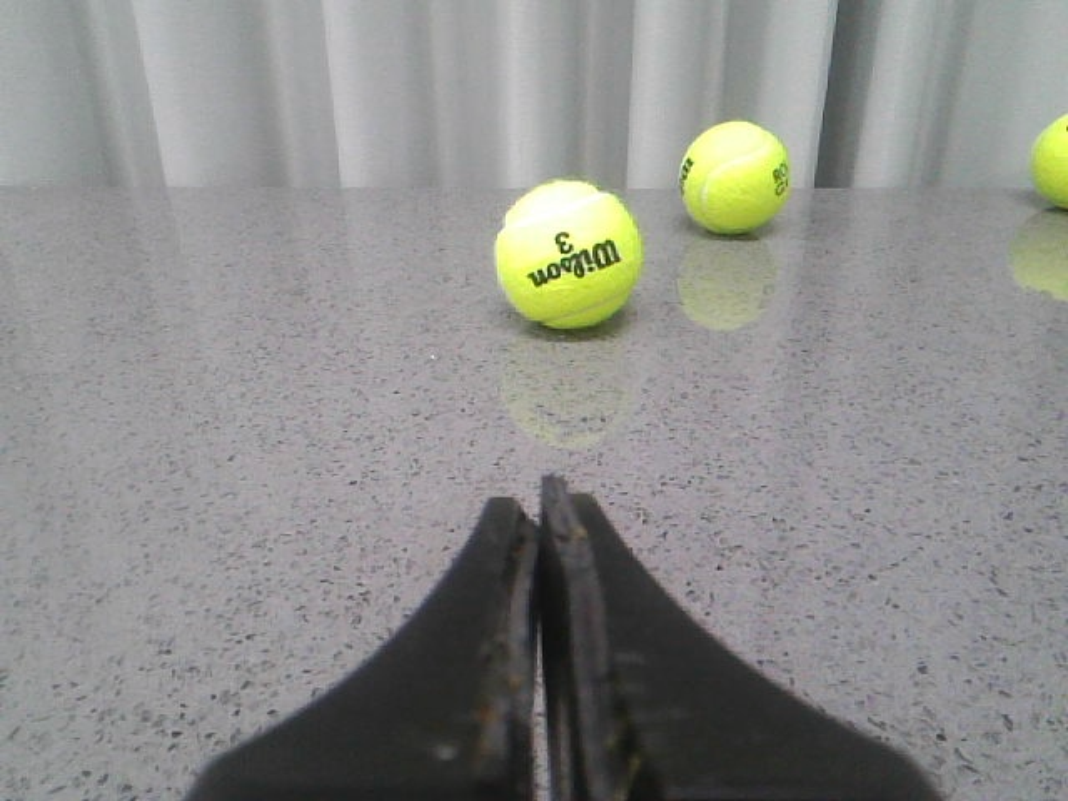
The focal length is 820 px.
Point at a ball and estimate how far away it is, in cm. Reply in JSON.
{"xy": [569, 241], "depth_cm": 34.9}
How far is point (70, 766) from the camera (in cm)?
17.6
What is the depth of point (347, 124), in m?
0.617
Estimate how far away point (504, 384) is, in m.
0.332
